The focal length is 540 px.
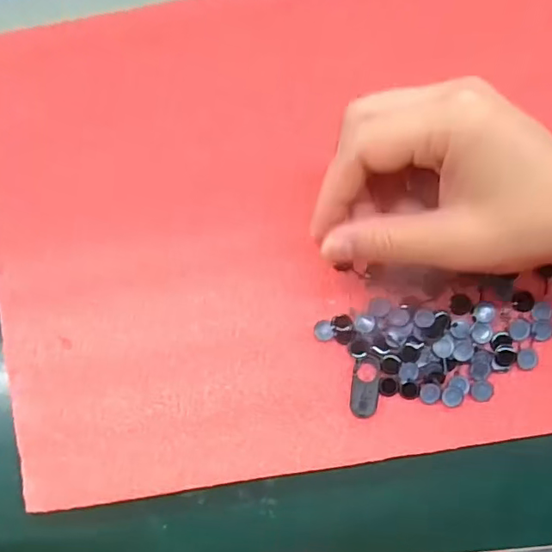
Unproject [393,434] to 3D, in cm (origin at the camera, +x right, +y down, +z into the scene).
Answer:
(6.1, 8.2, 26.5)

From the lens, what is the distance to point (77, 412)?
28.6cm

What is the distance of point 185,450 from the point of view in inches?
10.83

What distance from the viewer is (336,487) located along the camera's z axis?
10.59 inches

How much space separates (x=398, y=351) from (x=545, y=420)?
0.082 meters

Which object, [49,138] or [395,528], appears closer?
[395,528]

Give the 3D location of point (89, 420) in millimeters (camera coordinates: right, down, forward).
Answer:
(-99, 79, 285)

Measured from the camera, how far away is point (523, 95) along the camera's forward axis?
11.96 inches

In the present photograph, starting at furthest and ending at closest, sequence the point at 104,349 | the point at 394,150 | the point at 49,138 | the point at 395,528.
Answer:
the point at 49,138
the point at 104,349
the point at 395,528
the point at 394,150

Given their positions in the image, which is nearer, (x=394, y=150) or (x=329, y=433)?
(x=394, y=150)

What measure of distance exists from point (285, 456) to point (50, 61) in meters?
0.254

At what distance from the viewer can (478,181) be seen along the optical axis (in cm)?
21.2

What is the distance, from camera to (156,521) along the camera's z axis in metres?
0.276

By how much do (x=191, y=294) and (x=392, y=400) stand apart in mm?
120

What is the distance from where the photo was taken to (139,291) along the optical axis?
301 millimetres

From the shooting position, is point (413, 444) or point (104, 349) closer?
point (413, 444)

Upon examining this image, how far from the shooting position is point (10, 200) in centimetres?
32.1

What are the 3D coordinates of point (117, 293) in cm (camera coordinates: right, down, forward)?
(-8.4, 1.3, 30.1)

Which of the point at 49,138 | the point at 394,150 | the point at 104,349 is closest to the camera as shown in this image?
the point at 394,150

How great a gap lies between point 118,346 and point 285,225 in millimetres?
110

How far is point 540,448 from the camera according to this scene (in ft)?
0.849

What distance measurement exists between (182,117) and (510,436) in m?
0.243

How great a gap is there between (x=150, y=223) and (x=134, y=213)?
11mm
